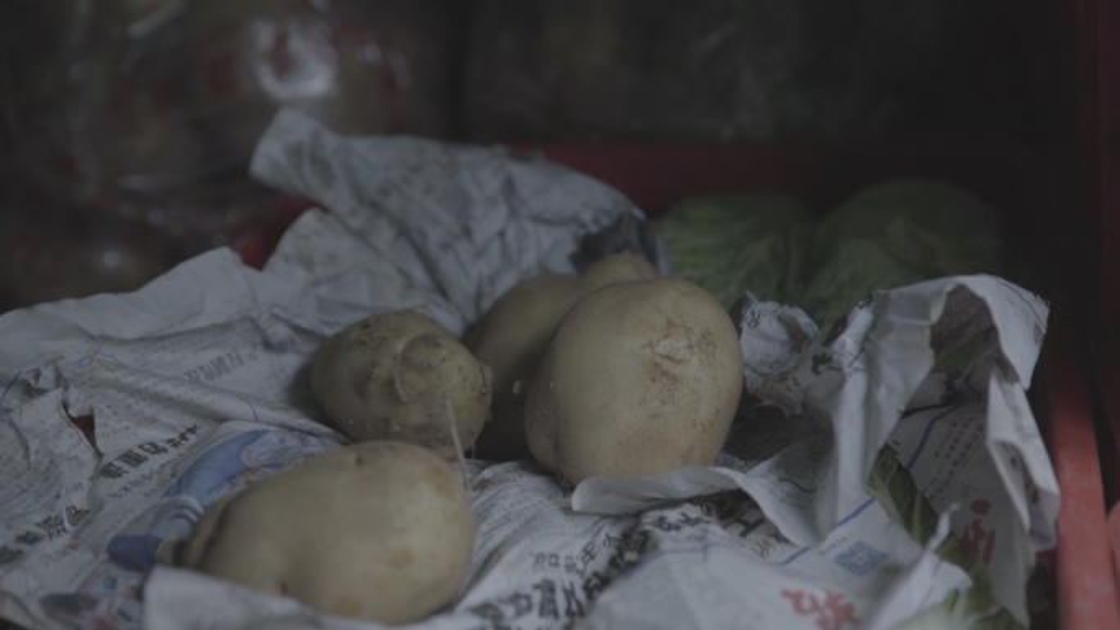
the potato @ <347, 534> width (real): 6 centimetres
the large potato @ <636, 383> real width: 9 centimetres
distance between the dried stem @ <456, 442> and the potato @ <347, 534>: 7 centimetres
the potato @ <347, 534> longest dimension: 11 centimetres
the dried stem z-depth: 54 centimetres
